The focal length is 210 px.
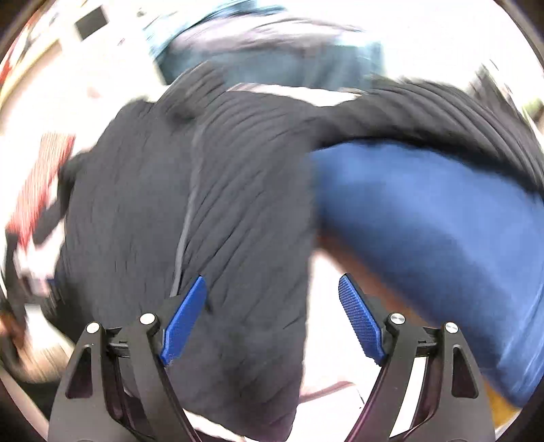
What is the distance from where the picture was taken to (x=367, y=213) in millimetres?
175

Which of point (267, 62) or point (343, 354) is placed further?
point (267, 62)

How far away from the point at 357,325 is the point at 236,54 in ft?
3.38

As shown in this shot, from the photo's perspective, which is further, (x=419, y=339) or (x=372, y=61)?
(x=372, y=61)

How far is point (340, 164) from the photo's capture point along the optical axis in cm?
19.6

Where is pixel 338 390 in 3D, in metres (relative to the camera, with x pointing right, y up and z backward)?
(0.076, -0.189, -0.165)

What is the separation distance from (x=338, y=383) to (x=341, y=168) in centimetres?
23.3

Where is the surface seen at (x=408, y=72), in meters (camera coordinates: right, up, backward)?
(0.804, 0.857, -0.783)

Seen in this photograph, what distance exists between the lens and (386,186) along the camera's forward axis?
16.2cm

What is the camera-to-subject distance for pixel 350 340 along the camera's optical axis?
0.19 meters

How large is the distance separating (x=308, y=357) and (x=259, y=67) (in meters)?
0.97

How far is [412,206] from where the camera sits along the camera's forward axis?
5.73 inches

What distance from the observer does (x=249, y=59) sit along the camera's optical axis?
70.2 cm

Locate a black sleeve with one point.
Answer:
[425, 112]

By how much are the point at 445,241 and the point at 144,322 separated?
0.657 ft

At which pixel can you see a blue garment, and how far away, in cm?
(425, 231), 13.6 cm

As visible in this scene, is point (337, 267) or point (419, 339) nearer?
point (419, 339)

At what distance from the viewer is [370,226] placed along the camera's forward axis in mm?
175

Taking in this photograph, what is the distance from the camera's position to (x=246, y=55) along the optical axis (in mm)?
690
